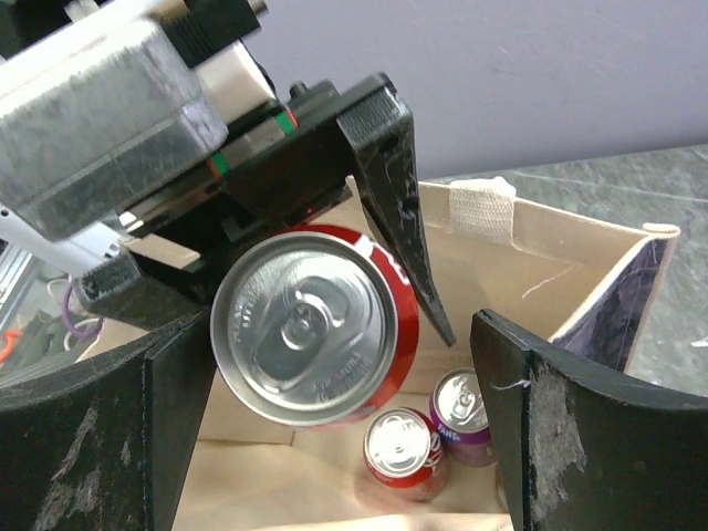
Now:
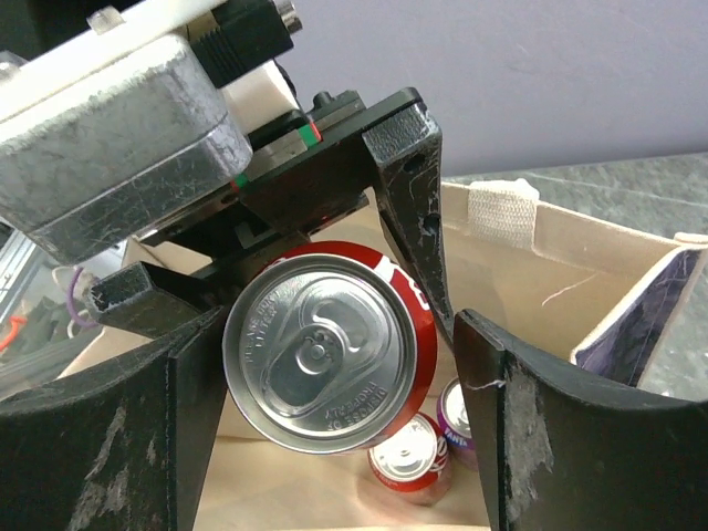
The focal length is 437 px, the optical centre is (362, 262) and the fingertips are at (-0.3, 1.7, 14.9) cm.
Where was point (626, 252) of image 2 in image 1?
[599, 244]
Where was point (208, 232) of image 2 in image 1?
[195, 228]
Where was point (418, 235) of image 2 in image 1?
[398, 218]
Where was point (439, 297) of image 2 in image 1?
[423, 279]
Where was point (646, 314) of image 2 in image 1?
[624, 304]
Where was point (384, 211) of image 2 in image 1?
[365, 198]
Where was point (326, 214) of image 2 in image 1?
[311, 205]
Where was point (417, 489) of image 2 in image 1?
[413, 485]
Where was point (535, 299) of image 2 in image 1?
[517, 292]
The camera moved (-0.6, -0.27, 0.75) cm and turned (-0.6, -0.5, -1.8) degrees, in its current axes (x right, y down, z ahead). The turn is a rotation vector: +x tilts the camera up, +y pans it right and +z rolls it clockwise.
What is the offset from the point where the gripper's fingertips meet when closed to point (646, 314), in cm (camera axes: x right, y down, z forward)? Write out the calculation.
Same point in image 1: (624, 304)
Lens distortion: small, but there's too little parallax to triangulate reliably
Depth ≈ 22.0 cm
Right of the camera ≈ 14.5 cm
Down from the camera ≈ 2.7 cm
Offset = (right, down, depth) − fingertips = (14.5, 2.7, 22.0) − (-0.3, 1.7, 14.9) = (14.8, 1.0, 7.1) cm
Would the fingertips close on that exact spot? no
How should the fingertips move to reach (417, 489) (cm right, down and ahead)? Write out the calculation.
Same point in image 1: (413, 485)
Lens distortion: small
Without the rotation = (413, 485) rotated by (0.6, 0.5, 1.8) degrees = (410, 481)
Disparity in y = 481 − 489 = -8 px, too small to triangulate
Depth ≈ 33.6 cm
Right of the camera ≈ 4.3 cm
Down from the camera ≈ 17.7 cm
Offset = (right, down, depth) − fingertips = (4.3, 17.7, 33.6) − (-0.3, 1.7, 14.9) = (4.6, 16.0, 18.7) cm
Would the fingertips close on that exact spot? no
